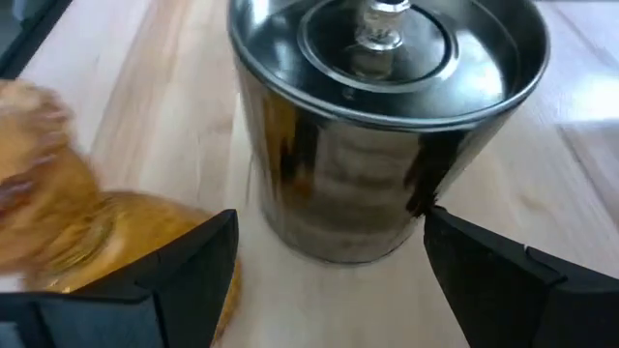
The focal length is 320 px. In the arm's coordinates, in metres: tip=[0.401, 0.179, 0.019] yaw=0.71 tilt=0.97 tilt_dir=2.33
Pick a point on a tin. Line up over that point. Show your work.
Tin: pixel (386, 126)
Where the gripper would land: (338, 225)
Gap right in the picture ≈ 0.008 m
Gap up in the picture ≈ -0.004 m
Picture right, in the arm's axes = (cos(yaw), sin(yaw)) = (cos(0.71), sin(0.71)) = (0.758, 0.652)
Picture up, in the arm's axes = (-sin(yaw), cos(yaw)) = (-0.652, 0.758)
Move = gap right * picture right + gap up * picture up = 0.008 * (0.758, 0.652) + (-0.004) * (-0.652, 0.758) = (0.009, 0.002) m
New position = tip + move = (0.401, 0.179) + (0.009, 0.002) = (0.410, 0.181) m
Length of the move = sqrt(0.009^2 + 0.002^2) = 0.009 m
Lined up before moving (within 0.02 m)? 0.009 < 0.02, so yes
